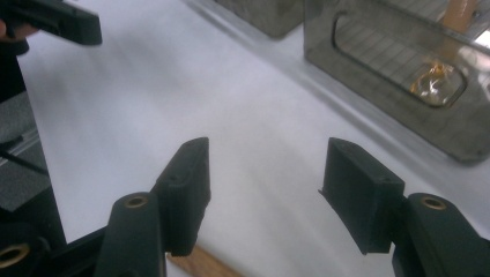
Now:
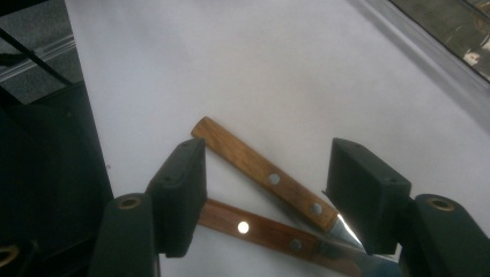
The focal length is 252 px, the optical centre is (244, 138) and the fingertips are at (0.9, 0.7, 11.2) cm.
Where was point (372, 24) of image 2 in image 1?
[327, 105]
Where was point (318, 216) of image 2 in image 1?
out of view
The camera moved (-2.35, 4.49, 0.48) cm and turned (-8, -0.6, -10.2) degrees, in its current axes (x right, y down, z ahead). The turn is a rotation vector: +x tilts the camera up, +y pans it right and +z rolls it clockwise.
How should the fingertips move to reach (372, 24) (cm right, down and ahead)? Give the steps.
In image 1: (327, 105)
Lens distortion: small
Without the rotation = (327, 105) rotated by (8, 0.6, 10.2) degrees = (340, 84)
Disparity in y = 84 - 24 = 60 px
Pixels from centre = 84 - 138 = -54 px
Depth = (focal length * move down - pixels from centre * move ahead) / disparity = (252 * 4.49 - (-54) * 0.48) / 60 = (1131.48 - (-25.92)) / 60 = 1157.4 / 60 = 19.3 cm
Right of the camera = (x - centre x) * depth / focal length = (372 - 244) * 19.3 / 252 = 9.8 cm
Down from the camera = (y - centre y) * depth / focal length = (24 - 138) * 19.3 / 252 = -8.7 cm
Offset = (right, down, depth) - fingertips = (9.8, -8.7, 19.3) - (0.9, 0.7, 11.2) = (8.9, -9.4, 8.1) cm
Is that point where the fingertips would close? no
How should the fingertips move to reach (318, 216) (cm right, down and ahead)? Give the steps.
In image 1: out of view, so can't triangulate
Estimated depth: about 12.9 cm
Right of the camera = (x - centre x) * depth / focal length = (318 - 244) * 12.9 / 252 = 3.8 cm
Down from the camera = (y - centre y) * depth / focal length = (216 - 138) * 12.9 / 252 = 4.0 cm
Offset = (right, down, depth) - fingertips = (3.8, 4.0, 12.9) - (0.9, 0.7, 11.2) = (2.9, 3.3, 1.7) cm
Is that point where the fingertips would close? no
